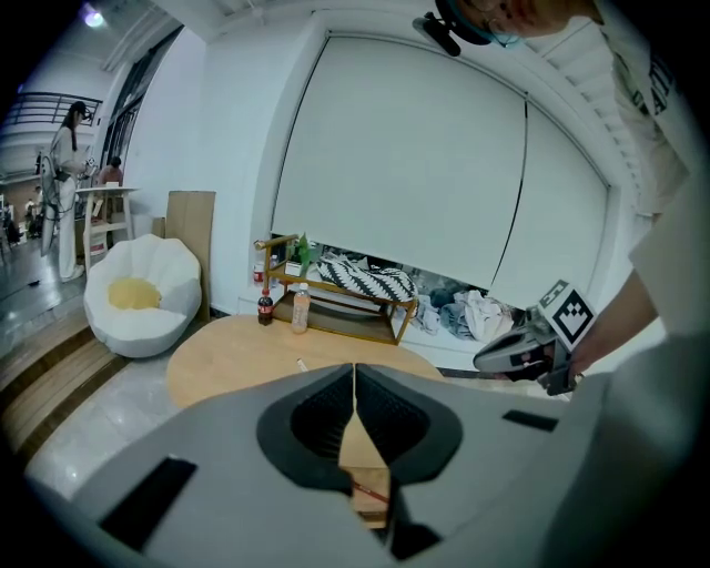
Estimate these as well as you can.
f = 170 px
the small marker pen at <301, 365> z distance from camera	52.2cm
the spot at <462, 332> compared to the spot at <433, 369>, nearer	the spot at <433, 369>
distance from camera to the spot at <331, 225>	110.3cm
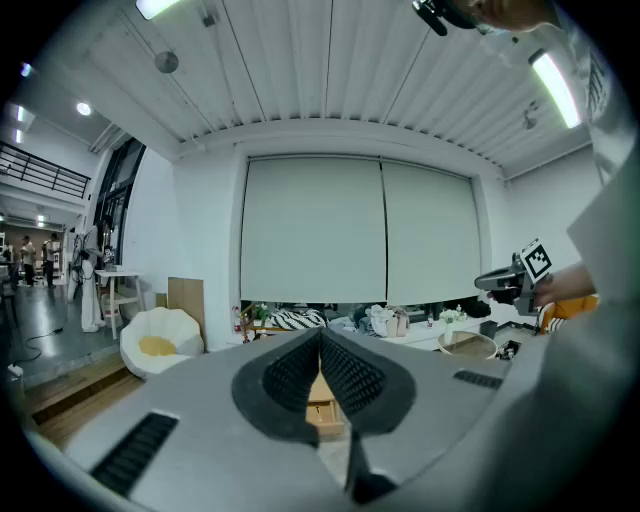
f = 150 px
the spot at <287, 287> z distance from camera	170.6cm
the spot at <297, 134> compared to the spot at <426, 202>, nearer	the spot at <297, 134>
distance from camera to the spot at <289, 247>	172.7cm
